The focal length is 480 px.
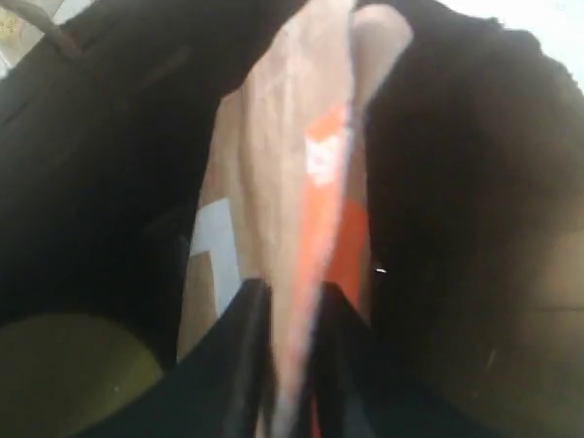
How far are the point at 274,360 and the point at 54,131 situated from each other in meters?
0.115

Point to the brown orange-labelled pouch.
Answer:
(309, 182)

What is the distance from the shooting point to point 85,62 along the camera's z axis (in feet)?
0.475

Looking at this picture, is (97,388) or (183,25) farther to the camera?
(97,388)

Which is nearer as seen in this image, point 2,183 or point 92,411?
point 2,183

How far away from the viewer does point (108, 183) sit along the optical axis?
7.99 inches

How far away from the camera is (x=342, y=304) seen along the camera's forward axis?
10.1 cm

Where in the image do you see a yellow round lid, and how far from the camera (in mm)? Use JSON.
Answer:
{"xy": [62, 374], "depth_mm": 208}

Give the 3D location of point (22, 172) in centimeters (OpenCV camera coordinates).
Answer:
(-8.8, -1.5, 15.7)

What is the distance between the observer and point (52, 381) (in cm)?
20.5

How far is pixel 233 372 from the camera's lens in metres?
0.071

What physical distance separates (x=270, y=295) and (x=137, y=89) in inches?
3.97

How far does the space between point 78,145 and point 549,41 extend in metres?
0.495

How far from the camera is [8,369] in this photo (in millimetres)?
202

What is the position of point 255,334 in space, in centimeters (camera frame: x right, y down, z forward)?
(-0.7, 2.0, 8.6)

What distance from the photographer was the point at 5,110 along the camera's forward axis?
13.5 centimetres

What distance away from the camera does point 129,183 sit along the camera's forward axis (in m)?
0.213

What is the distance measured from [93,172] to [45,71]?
2.27 inches

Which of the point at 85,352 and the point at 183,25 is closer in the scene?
the point at 183,25
